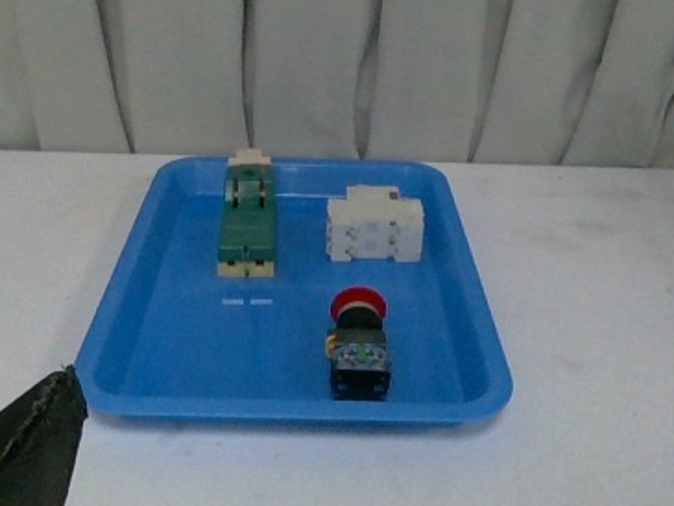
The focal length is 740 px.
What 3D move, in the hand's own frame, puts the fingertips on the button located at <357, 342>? Right 2.5 cm, down 22.8 cm and forward 28.8 cm.
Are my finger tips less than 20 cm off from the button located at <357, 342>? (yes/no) No.
